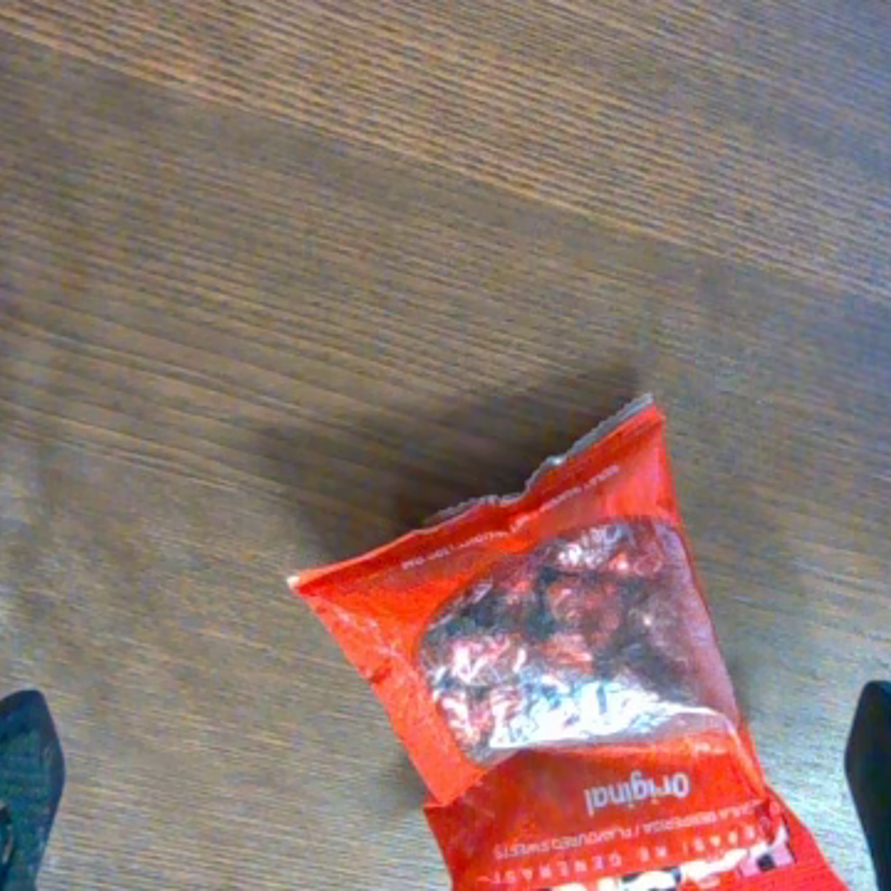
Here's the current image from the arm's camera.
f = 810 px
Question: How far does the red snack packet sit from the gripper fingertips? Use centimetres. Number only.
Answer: 12.0

